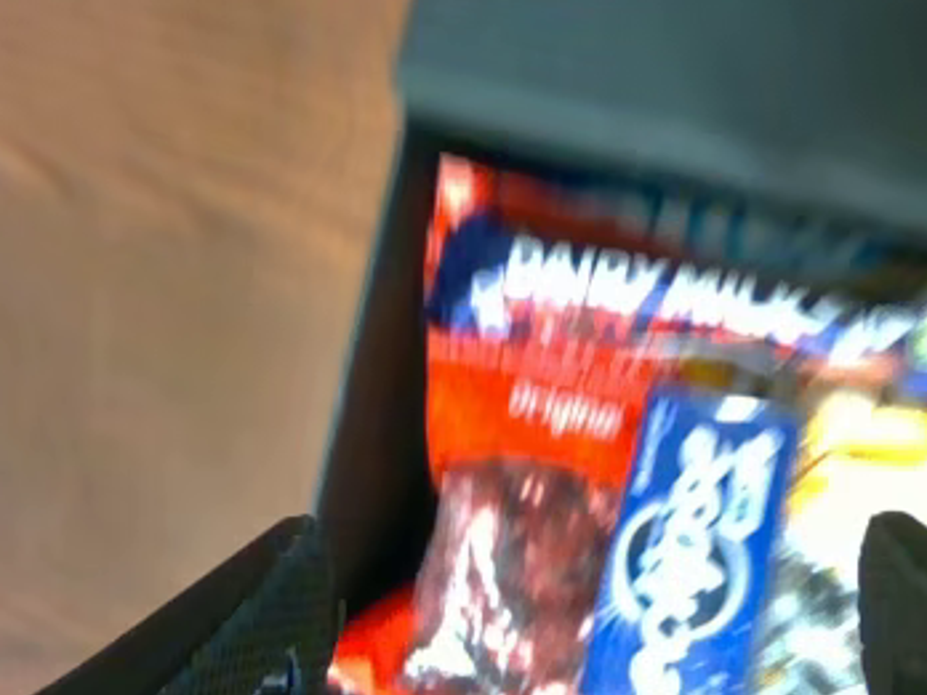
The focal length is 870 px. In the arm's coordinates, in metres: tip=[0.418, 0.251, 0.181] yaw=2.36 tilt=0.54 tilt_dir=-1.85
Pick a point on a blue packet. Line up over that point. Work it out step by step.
Blue packet: at (715, 446)
Where the gripper would land: (719, 431)
Offset right in the picture ≈ -0.001 m
Offset up in the picture ≈ -0.003 m
Picture right, in the arm's axes = (cos(yaw), sin(yaw)) = (cos(2.36), sin(2.36)) = (-0.710, 0.704)
Picture up, in the arm's axes = (-sin(yaw), cos(yaw)) = (-0.704, -0.710)
Move = offset right × picture right + offset up × picture up = -0.001 × (-0.710, 0.704) + (-0.003) × (-0.704, -0.710) = (0.003, 0.001) m
Target = tip + move = (0.418, 0.251) + (0.003, 0.001) = (0.421, 0.252) m
Distance to move = √(0.003² + 0.001²) = 0.003 m
Lined up before the move (within 0.02 m)? 0.003 < 0.02, so yes
